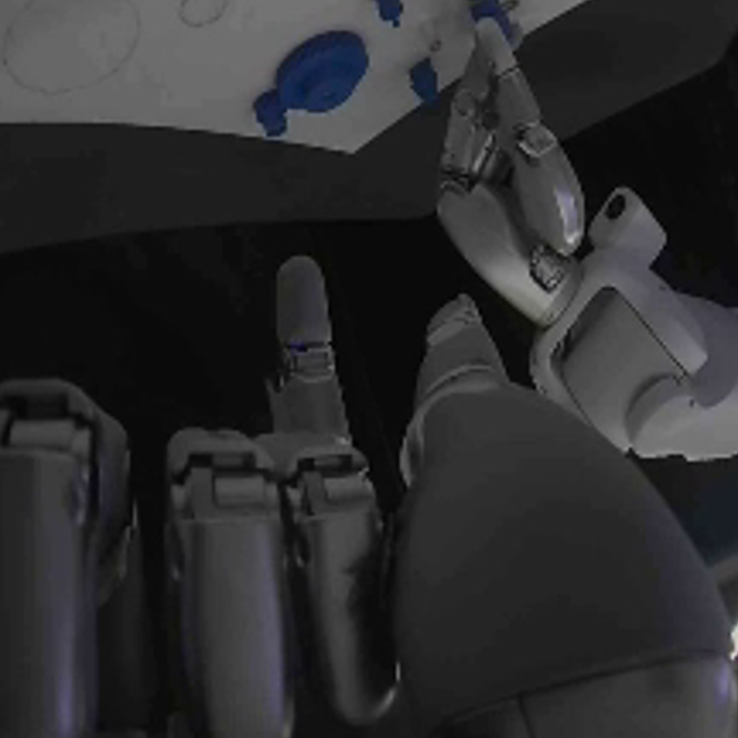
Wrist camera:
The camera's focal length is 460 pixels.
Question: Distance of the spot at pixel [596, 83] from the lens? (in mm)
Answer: 492 millimetres

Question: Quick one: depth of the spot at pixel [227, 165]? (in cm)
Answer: 35.7 centimetres

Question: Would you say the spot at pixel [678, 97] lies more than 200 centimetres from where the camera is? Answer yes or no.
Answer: no

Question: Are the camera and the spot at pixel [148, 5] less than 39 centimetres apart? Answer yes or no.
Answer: yes

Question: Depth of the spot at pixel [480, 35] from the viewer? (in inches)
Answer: 9.8 inches

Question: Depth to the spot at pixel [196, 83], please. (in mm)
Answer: 239 millimetres

